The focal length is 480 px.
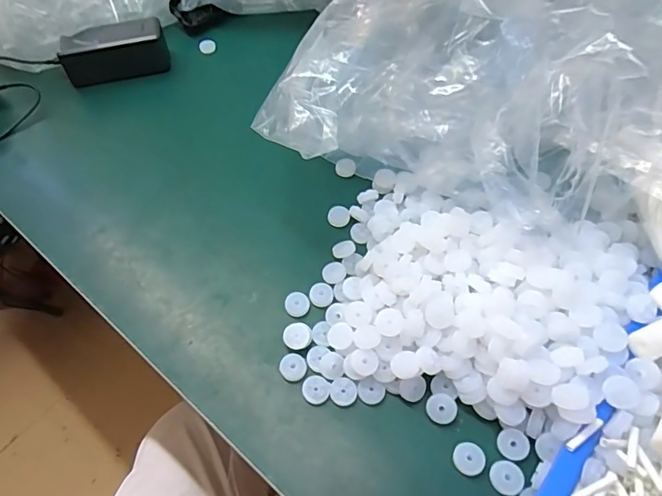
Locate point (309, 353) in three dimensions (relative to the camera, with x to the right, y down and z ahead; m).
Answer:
(-0.018, 0.086, 0.388)

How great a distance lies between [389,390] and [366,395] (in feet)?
0.059

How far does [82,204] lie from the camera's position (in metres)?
0.510

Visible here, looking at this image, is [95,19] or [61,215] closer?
[61,215]

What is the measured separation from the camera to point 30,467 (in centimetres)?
106.8

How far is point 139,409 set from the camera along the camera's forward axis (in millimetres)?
1112

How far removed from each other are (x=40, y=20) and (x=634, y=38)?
2.339 feet

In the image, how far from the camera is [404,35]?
1.290 ft

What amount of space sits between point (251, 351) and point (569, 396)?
9.14 inches

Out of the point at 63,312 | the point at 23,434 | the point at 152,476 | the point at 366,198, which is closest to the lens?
the point at 366,198

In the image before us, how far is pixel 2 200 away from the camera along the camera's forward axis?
0.525 m

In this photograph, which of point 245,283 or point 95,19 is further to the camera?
point 95,19

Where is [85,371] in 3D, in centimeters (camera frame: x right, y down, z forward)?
(-62.8, 31.6, 117.3)

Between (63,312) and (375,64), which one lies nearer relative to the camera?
(375,64)

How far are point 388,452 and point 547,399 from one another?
11.5 cm

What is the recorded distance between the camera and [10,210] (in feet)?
1.689

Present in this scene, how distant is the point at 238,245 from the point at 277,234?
40 millimetres

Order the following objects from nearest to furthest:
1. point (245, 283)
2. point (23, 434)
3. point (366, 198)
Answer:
point (245, 283)
point (366, 198)
point (23, 434)

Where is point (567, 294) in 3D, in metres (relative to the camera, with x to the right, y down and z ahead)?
(0.175, 0.035, 0.371)

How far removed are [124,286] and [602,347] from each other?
15.61 inches

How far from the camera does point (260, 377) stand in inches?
15.00

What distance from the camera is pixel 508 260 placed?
385 millimetres

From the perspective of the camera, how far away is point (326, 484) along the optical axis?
0.335m
